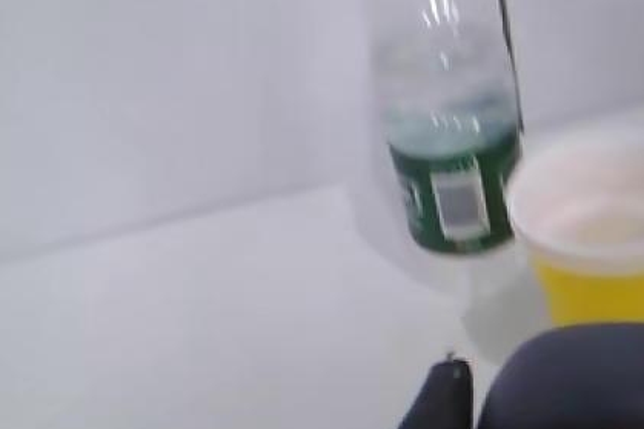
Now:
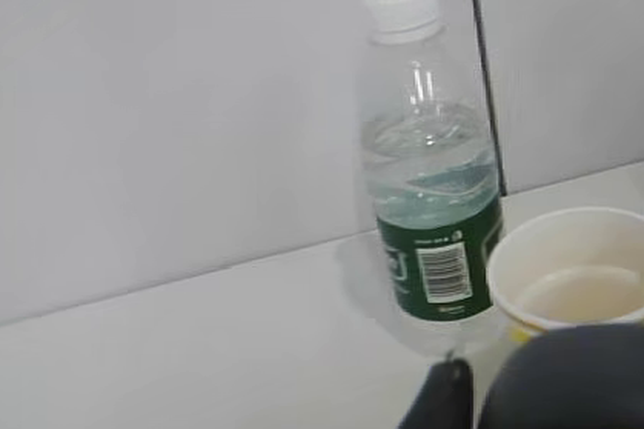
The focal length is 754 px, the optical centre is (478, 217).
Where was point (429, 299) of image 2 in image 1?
[445, 233]
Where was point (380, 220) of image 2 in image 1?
[393, 149]
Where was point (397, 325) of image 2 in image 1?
[412, 261]
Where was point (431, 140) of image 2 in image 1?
[446, 63]
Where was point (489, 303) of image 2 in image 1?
[509, 233]
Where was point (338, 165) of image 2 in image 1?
[349, 95]
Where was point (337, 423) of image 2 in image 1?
[350, 358]
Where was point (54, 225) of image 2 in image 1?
[57, 155]
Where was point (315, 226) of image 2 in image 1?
[326, 159]
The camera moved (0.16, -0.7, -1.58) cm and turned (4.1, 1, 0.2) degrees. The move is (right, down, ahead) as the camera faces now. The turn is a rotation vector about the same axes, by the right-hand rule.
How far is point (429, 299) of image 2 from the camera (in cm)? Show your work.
Same point in image 1: (445, 233)
Lens distortion: small
Without the rotation = (445, 233) rotated by (-4.1, -1, -0.2) degrees = (432, 287)
Disparity in y = 287 - 299 = -12 px
Pixels from centre = 287 - 217 = 70 px
Depth = (focal length * move down - pixels from centre * move ahead) / disparity = (754 * (-0.7) - 70 * (-1.58)) / (-12) = (-527.8 - (-110.6)) / (-12) = -417.2 / (-12) = 34.8 cm
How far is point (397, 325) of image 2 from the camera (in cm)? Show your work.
Same point in image 1: (412, 261)
Lens distortion: small
Without the rotation = (412, 261) rotated by (-4.1, -1, -0.2) degrees = (398, 316)
Disparity in y = 316 - 325 = -9 px, too small to triangulate
Estimated depth ~ 38.6 cm
